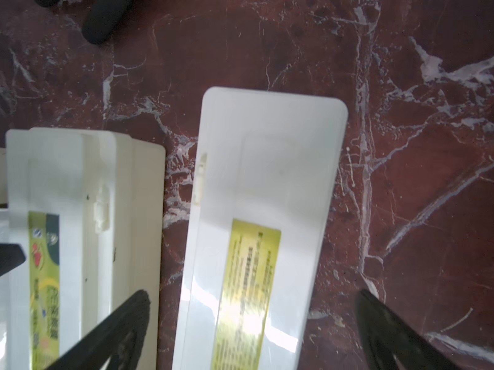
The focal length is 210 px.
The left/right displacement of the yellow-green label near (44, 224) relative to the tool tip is 167 mm to the left.
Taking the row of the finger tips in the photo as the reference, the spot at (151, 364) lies below it.
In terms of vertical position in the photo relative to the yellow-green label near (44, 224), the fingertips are further down.
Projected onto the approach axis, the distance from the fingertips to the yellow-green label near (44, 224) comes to 71 mm.
